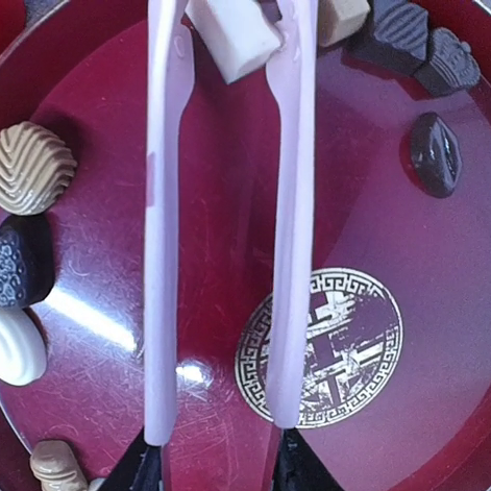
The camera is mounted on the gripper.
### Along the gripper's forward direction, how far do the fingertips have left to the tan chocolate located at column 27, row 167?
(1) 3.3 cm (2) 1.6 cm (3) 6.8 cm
1

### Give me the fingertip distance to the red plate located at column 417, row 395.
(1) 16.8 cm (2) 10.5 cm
2

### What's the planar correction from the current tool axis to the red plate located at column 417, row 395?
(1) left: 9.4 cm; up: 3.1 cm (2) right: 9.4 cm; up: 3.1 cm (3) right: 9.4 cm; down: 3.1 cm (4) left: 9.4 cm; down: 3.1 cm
3

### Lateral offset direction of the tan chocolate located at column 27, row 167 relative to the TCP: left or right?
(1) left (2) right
1

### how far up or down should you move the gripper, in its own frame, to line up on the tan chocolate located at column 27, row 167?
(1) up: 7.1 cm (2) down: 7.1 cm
1

